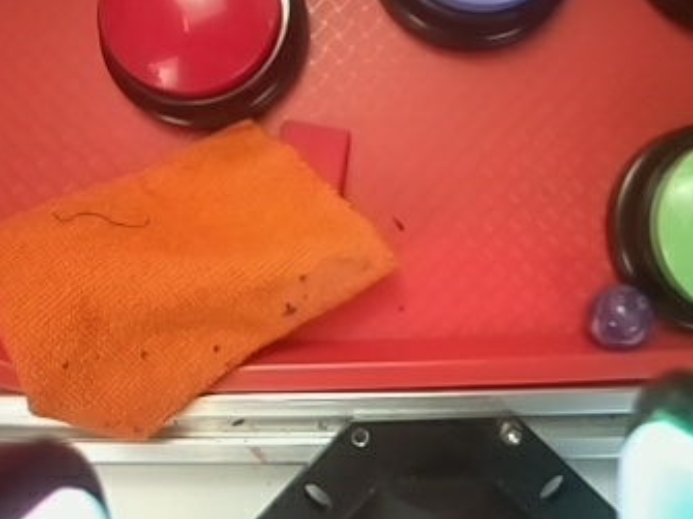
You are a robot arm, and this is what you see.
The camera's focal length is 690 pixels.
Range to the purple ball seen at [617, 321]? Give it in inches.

Looking through the camera, the purple ball seen at [617, 321] is about 10.6 inches away.

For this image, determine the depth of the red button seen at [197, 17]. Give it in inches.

From the look of it, the red button seen at [197, 17] is 10.2 inches from the camera.

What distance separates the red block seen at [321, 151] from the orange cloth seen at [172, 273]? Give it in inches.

The estimated distance from the orange cloth seen at [172, 273] to the red block seen at [321, 151] is 3.1 inches.

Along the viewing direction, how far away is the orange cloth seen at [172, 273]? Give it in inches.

The orange cloth seen at [172, 273] sits 10.3 inches from the camera.

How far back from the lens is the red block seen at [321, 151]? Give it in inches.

The range from the camera to the red block seen at [321, 151] is 11.1 inches.

